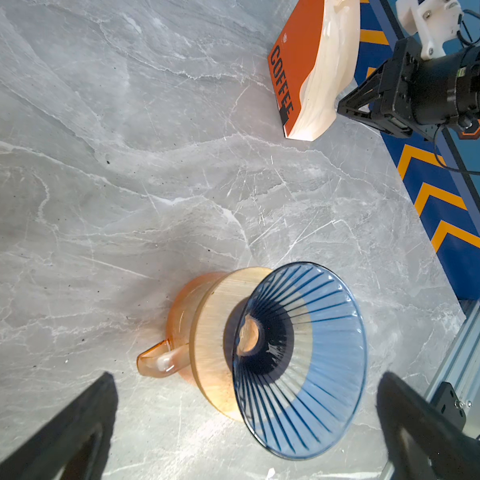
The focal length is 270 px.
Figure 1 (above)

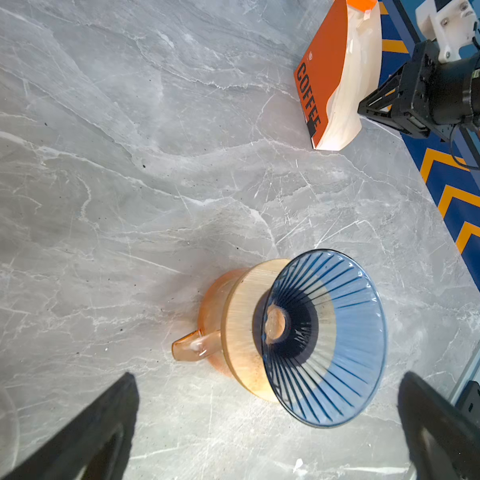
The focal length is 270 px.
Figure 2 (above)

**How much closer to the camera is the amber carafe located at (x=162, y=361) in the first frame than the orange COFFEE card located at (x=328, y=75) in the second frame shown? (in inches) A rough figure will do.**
7 inches

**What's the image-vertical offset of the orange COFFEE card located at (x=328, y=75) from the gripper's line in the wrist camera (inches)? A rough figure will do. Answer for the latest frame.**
4 inches up

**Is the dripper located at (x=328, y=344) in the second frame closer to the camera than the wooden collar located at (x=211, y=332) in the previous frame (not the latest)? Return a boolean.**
false

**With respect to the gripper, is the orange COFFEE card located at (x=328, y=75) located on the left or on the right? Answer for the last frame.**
right

